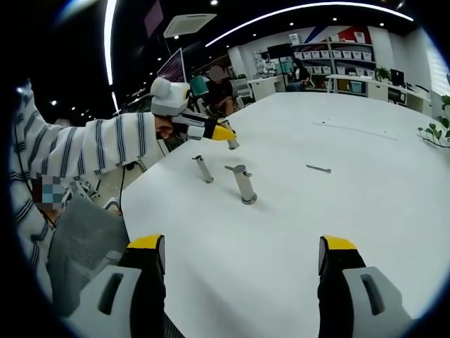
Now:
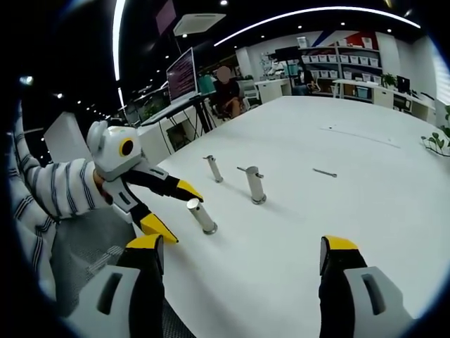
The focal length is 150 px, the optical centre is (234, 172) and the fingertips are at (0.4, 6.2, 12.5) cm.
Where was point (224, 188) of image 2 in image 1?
[214, 188]
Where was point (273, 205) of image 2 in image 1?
[264, 204]
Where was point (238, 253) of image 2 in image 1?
[229, 254]
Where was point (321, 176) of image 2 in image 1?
[314, 172]
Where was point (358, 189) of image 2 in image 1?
[354, 184]
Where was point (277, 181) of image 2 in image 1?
[268, 179]
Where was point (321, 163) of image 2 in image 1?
[315, 158]
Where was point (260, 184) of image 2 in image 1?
[249, 183]
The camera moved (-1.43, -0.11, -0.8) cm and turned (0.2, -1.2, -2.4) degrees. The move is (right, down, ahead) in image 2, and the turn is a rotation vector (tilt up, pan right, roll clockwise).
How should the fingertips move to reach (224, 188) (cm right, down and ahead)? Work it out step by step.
Match in image 1: (214, 188)
Lens distortion: small
Without the rotation = (214, 188) rotated by (-0.2, 1.2, 2.4) degrees = (217, 188)
Parallax in x = 217 − 224 = -7 px, too small to triangulate
Estimated depth ≈ 30.7 cm
Right of the camera = (x − centre x) × depth / focal length = (224 − 234) × 30.7 / 150 = -2.0 cm
Down from the camera = (y − centre y) × depth / focal length = (188 − 172) × 30.7 / 150 = 3.3 cm
From the fingertips = (right, down, depth) − fingertips = (-2.0, 3.3, 30.7) − (0.4, 6.2, 12.5) = (-2.4, -2.9, 18.2) cm
Is that point where the fingertips would close? no
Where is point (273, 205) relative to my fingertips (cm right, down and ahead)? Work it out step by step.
Match in image 1: (264, 204)
Lens distortion: small
Without the rotation = (264, 204) rotated by (-0.2, 1.2, 2.4) degrees = (266, 206)
Parallax in x = 266 − 273 = -7 px, too small to triangulate
Estimated depth ≈ 23.6 cm
Right of the camera ≈ 6.4 cm
Down from the camera ≈ 5.5 cm
From the fingertips = (right, down, depth) − fingertips = (6.4, 5.5, 23.6) − (0.4, 6.2, 12.5) = (6.0, -0.7, 11.1) cm
Is that point where the fingertips would close? no
